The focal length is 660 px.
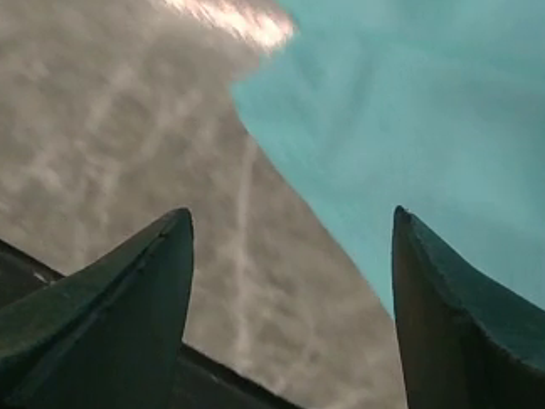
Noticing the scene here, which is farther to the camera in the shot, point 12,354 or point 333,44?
point 333,44

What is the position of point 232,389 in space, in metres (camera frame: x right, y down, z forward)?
(-0.017, 0.083, 0.310)

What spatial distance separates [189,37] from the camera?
10.17 inches

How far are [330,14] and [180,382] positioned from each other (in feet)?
0.62

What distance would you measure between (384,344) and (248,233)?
0.232 ft

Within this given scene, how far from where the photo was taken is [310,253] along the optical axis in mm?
267

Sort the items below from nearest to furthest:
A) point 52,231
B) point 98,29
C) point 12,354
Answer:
1. point 12,354
2. point 98,29
3. point 52,231

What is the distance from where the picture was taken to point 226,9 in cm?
24.7

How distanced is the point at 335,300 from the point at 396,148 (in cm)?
7.0

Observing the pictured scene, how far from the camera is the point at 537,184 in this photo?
217 mm

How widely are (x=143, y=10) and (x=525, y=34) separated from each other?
0.15 metres

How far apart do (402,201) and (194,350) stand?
130mm

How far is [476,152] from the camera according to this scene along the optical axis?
22.2 centimetres

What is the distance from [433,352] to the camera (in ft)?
0.31

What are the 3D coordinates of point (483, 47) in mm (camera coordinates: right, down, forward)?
(69, -51, 209)

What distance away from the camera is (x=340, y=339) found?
0.28 metres

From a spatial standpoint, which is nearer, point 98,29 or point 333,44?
point 333,44

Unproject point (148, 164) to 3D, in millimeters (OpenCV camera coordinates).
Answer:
(-53, -18, 289)

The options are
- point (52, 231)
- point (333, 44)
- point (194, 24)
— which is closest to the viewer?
point (333, 44)

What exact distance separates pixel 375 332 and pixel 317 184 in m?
0.06

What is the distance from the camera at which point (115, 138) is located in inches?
11.54

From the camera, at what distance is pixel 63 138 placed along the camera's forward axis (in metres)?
0.31

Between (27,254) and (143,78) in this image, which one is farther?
(27,254)
